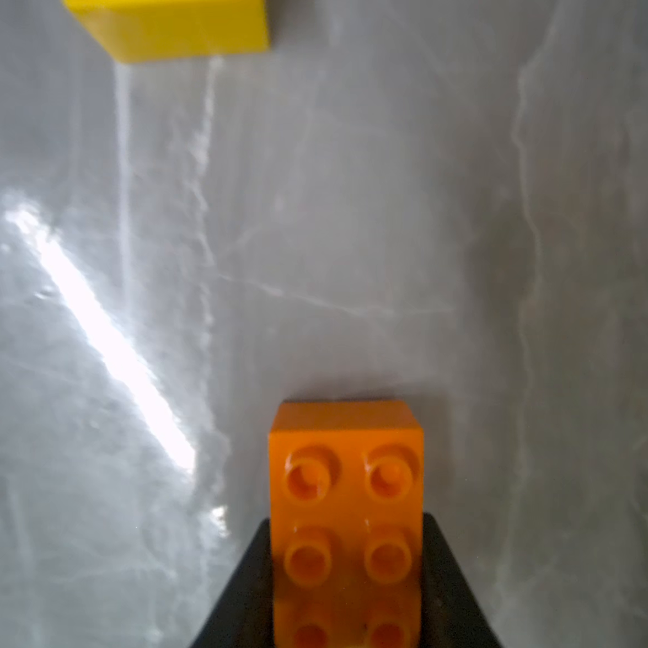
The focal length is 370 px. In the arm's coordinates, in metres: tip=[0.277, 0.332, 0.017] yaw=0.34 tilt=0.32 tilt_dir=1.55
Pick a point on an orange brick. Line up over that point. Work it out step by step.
Orange brick: pixel (346, 459)
Spot straight below the gripper: (332, 541)
Error right in the image ≈ 0.001 m
Error up in the image ≈ 0.028 m
Image right, in the arm's axes = (cos(yaw), sin(yaw)) = (cos(0.34), sin(0.34)) = (0.943, 0.333)
Image up, in the arm's axes = (-sin(yaw), cos(yaw)) = (-0.333, 0.943)
Move = error right · image right + error up · image up = 0.001 · (0.943, 0.333) + 0.028 · (-0.333, 0.943) = (-0.008, 0.027) m
Goal = tip + move = (0.277, 0.332) + (-0.008, 0.027) = (0.269, 0.359) m
Distance to move = √((-0.008)² + 0.027²) = 0.028 m
Lined up already (within 0.02 m)? 0.028 ≥ 0.02, so no
